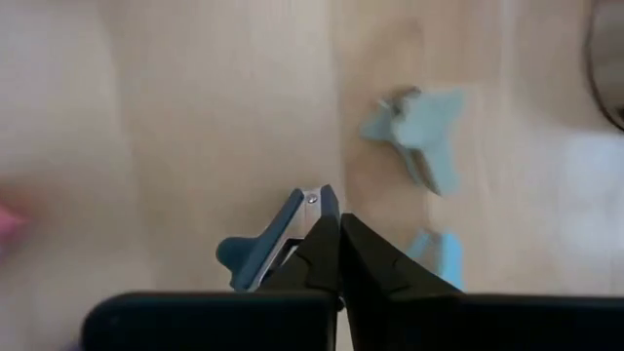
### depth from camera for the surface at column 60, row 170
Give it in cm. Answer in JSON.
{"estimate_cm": 12.5}

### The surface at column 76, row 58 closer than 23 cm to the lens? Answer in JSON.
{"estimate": true}

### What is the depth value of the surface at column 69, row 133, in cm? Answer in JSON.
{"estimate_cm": 12.4}

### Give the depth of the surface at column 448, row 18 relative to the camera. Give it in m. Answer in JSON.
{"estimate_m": 0.159}

